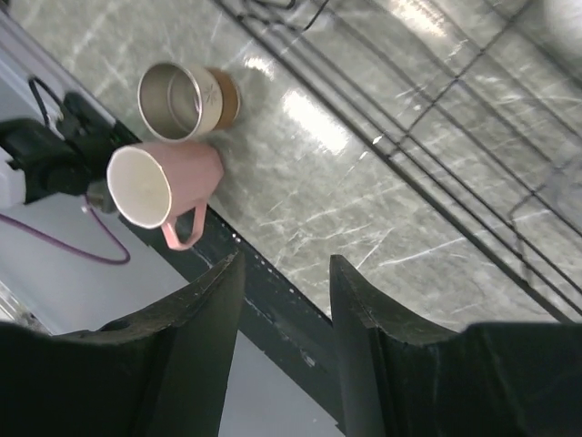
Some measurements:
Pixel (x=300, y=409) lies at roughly 527 mm from the camera.
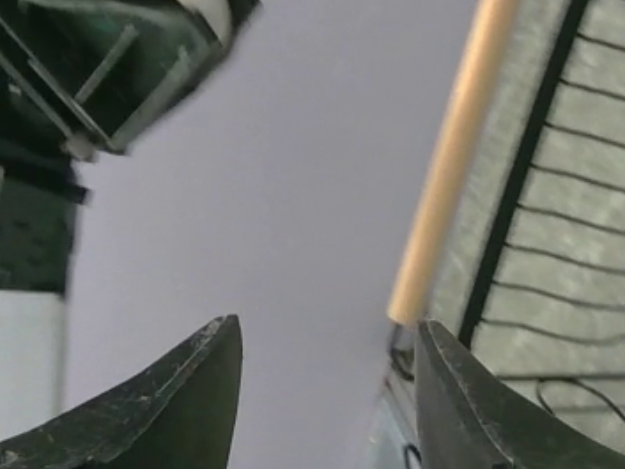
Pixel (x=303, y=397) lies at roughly 935 mm from the camera.
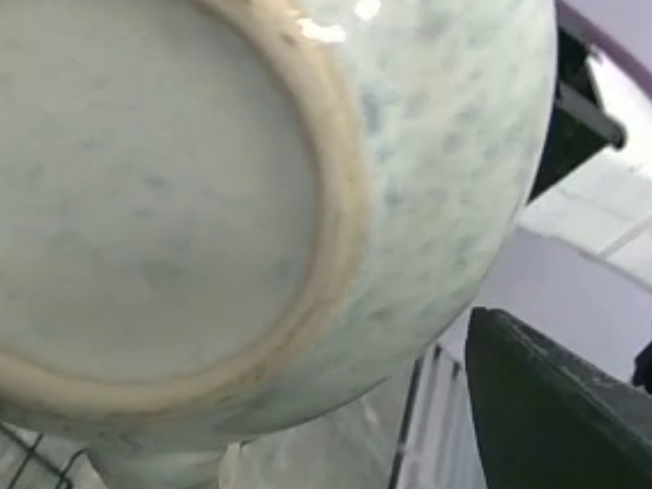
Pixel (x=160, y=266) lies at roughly 84 mm from the camera.
